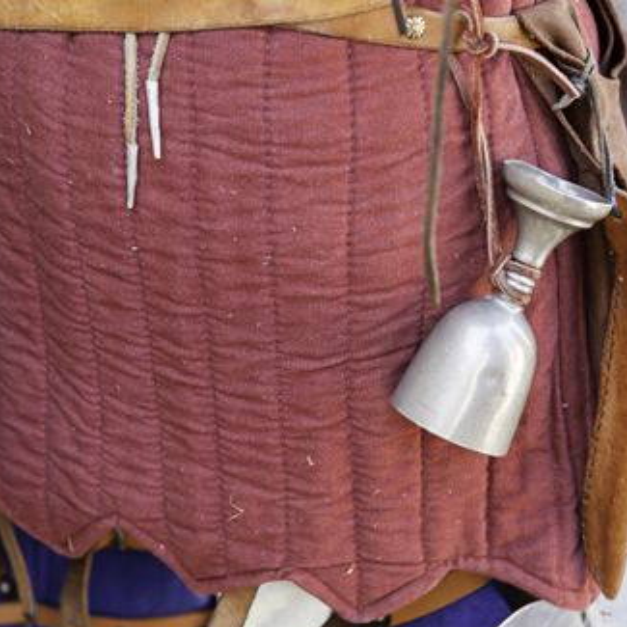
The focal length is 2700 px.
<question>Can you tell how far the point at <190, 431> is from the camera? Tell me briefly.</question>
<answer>1.44 meters or so.</answer>
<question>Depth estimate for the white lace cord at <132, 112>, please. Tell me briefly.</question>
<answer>It's roughly 1.37 meters from the lens.</answer>
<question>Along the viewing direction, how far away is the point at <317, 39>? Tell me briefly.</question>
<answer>The point at <317, 39> sits about 1.35 meters away.</answer>
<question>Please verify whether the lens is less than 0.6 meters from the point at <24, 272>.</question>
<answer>No</answer>
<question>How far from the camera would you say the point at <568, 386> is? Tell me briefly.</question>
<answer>Roughly 1.45 meters from the viewpoint.</answer>
